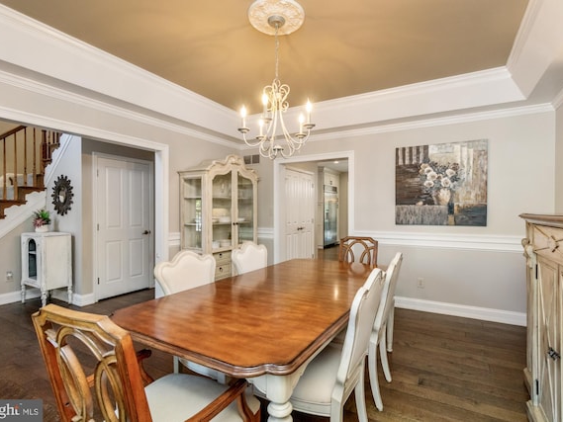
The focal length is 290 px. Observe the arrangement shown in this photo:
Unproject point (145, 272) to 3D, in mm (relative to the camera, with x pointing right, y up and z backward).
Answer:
(-2133, -969, -4730)

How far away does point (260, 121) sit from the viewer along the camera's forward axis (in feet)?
7.24

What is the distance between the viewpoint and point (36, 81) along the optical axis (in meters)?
2.48

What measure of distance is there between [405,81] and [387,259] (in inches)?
83.6

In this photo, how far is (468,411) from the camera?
1.80 metres

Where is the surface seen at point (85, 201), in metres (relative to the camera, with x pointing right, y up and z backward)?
(-2.59, 0.13, -3.99)

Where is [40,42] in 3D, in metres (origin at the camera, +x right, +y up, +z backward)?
(-1.85, 1.30, -2.32)

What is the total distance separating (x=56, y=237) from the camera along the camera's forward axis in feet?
12.8

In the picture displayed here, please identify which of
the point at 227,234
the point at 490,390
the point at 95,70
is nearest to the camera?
the point at 490,390

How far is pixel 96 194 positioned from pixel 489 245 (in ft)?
16.2

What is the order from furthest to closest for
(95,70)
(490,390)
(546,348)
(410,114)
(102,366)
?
1. (410,114)
2. (95,70)
3. (490,390)
4. (546,348)
5. (102,366)

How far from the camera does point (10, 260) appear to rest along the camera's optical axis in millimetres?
4122

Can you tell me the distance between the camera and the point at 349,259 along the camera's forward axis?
11.8ft

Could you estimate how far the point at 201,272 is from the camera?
2.26 m

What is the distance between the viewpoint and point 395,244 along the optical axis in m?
3.70

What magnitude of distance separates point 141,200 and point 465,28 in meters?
4.53

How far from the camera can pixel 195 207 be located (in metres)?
3.88

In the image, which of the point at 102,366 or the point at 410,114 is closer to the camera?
the point at 102,366

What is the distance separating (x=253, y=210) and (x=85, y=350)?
251 centimetres

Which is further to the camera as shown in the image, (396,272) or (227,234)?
(227,234)

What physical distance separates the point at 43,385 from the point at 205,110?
313 cm

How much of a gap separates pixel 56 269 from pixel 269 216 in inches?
114
